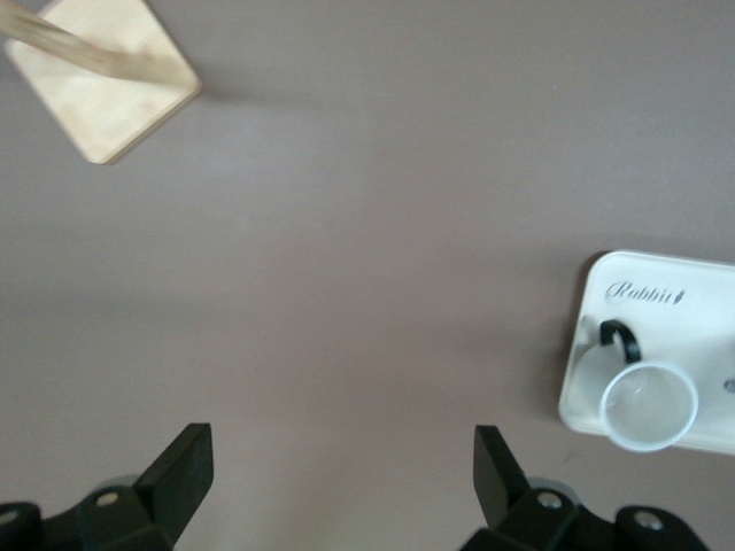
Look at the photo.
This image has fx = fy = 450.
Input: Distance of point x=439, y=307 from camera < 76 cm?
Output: yes
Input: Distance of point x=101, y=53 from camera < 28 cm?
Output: no
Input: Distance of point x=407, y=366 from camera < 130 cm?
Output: yes
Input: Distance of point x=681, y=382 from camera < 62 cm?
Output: yes
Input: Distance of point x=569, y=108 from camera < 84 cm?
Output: yes
